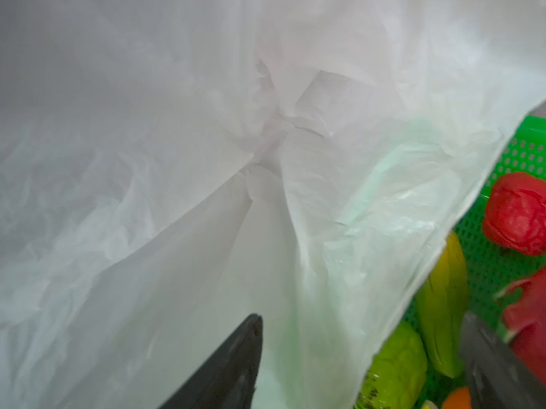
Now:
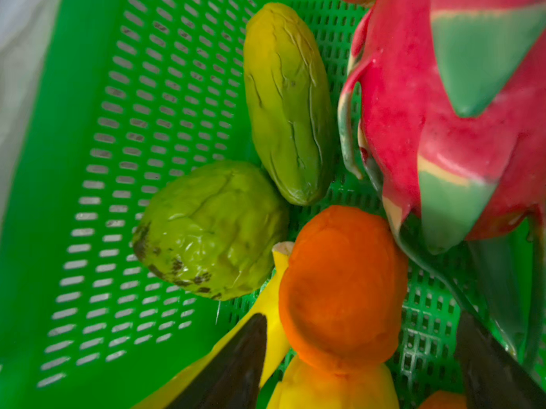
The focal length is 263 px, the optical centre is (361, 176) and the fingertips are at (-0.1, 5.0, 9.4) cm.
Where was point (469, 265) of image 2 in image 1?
out of view
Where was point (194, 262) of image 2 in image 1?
[384, 396]
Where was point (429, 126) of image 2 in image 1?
out of view
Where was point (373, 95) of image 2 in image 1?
[533, 342]
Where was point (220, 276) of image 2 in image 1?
out of view
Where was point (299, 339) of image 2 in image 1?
out of view
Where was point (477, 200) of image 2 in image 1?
out of view
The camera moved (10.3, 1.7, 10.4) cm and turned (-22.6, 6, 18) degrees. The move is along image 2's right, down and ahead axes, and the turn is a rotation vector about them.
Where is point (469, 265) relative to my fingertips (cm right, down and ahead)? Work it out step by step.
Match in image 1: out of view, so can't triangulate
Depth by eye: about 15.3 cm
Right of the camera: about 6.3 cm
Down from the camera: about 4.8 cm
Offset = (right, down, depth) - fingertips = (6.3, 4.8, 15.3) - (-0.1, 5.0, 9.4) = (6.4, -0.2, 5.9) cm
Between the fingers? no
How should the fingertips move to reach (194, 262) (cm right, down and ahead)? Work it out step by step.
Match in image 1: (384, 396)
Lens distortion: small
With the camera's turn undone = (384, 396) rotated by (22.6, -6, -18) degrees = (394, 248)
Parallax in x = 394 - 194 = 200 px
Pixels from centre = 394 - 361 = 33 px
Depth = (focal length * move right - pixels from centre * move ahead) / parallax = (263 * 10.3 - 33 * 10.4) / 200 = (2708.9 - 343.2) / 200 = 2365.7 / 200 = 11.8 cm
Right of the camera: about -7.6 cm
Down from the camera: about 3.6 cm
Offset = (right, down, depth) - fingertips = (-7.6, 3.6, 11.8) - (-0.1, 5.0, 9.4) = (-7.5, -1.4, 2.4) cm
Between the fingers? no
